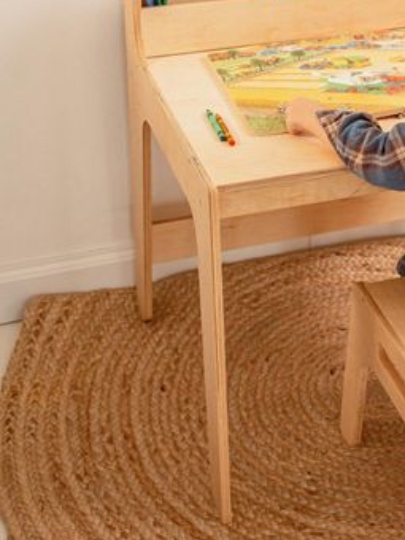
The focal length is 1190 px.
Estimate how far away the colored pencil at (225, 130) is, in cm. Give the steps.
Edges: (213, 112), (233, 147)
Physical span across the view ≈ 6.0 cm
Apparent span = sqrt((233 - 213)^2 + (147 - 112)^2) = 40 px
Depth = focal length * physical span / apparent span = 1190 * 6.0 / 40 = 178.5 cm
